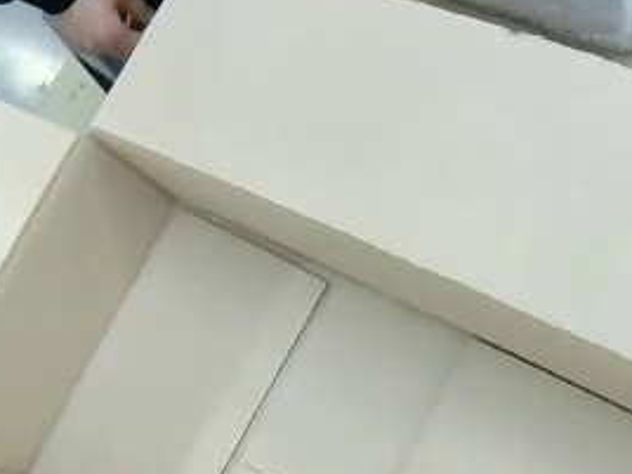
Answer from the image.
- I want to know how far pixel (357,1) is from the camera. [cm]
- 42.2 cm
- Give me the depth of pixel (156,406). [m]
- 0.507 m
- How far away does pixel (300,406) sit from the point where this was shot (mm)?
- 474 mm
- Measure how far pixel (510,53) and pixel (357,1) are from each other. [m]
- 0.086 m
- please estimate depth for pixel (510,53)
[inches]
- 15.0 in
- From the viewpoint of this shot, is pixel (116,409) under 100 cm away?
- yes
